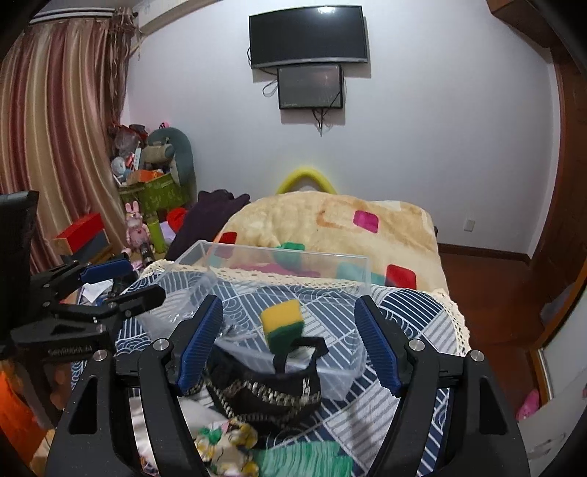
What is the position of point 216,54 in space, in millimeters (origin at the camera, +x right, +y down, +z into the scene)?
(-498, -1341, 1128)

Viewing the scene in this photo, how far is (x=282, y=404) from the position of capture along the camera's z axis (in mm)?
122

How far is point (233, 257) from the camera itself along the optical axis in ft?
1.093

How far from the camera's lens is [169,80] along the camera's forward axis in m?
1.284

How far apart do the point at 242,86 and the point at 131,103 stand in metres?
1.174

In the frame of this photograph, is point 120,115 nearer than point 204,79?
No

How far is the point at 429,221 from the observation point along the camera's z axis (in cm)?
69.4

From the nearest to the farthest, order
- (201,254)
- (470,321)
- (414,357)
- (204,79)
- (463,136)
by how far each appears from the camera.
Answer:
(414,357), (201,254), (470,321), (463,136), (204,79)

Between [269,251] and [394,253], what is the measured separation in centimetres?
42.8

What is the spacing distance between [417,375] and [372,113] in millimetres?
1462

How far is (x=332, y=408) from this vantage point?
0.570 ft

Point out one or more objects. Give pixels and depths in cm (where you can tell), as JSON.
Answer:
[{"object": "yellow-green sponge", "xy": [283, 319]}, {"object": "clear plastic bin", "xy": [279, 253]}, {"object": "black strap bag", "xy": [264, 385], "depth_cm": 12.3}]

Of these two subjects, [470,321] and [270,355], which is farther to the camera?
[470,321]

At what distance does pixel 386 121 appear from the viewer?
1154 mm

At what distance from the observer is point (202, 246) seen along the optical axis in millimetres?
337

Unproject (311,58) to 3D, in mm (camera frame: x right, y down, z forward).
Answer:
(145, -1090, 1003)

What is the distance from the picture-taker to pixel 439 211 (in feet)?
4.396

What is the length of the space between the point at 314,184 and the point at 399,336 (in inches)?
58.32
